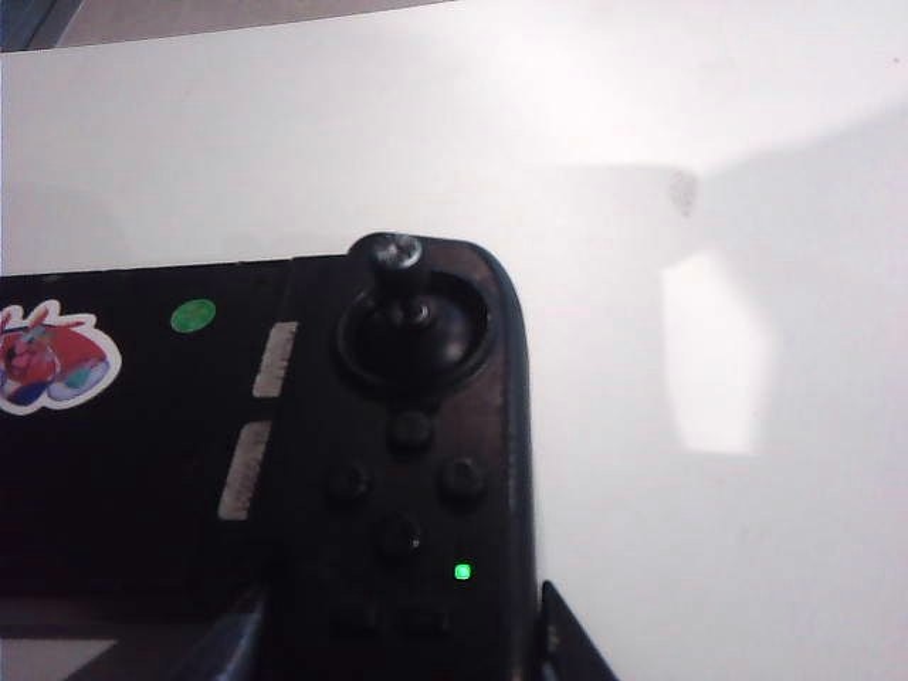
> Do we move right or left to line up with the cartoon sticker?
left
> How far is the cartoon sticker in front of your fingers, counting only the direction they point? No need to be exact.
~0.05 metres
